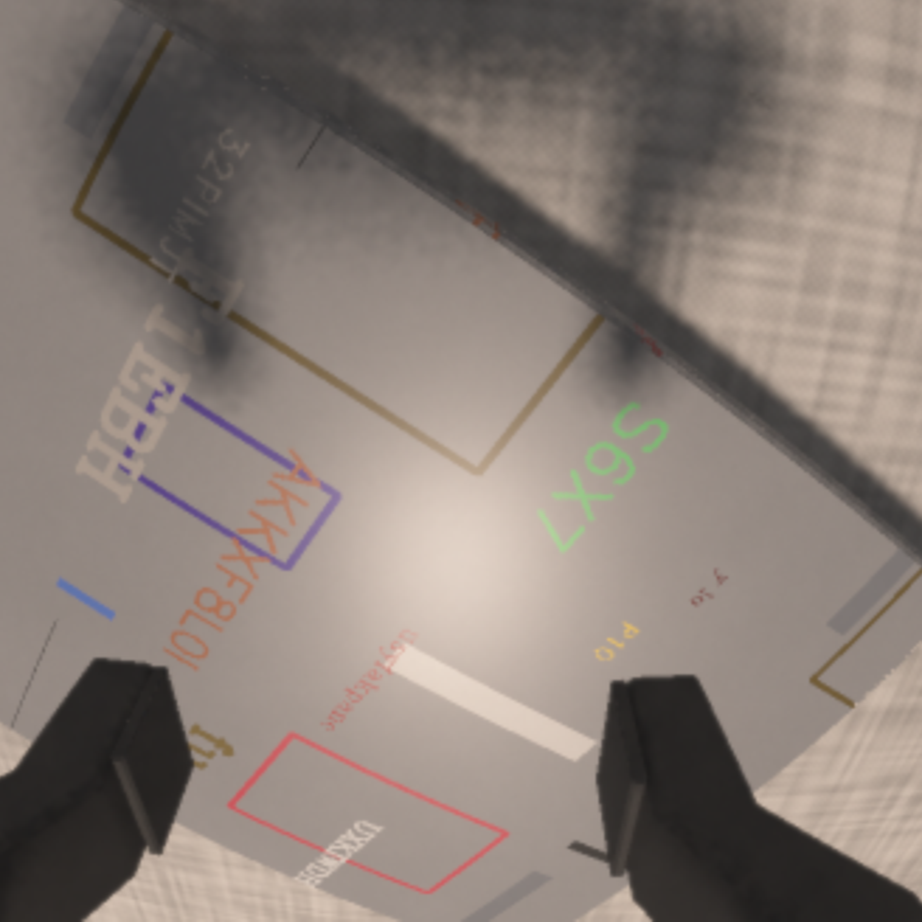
alignment move for the book, in centimetres? Left by 2.2 centimeters, then up by 1.4 centimeters
Is the book beyond where the jaws end up after a 10 centimeters advance along their pointing direction? No
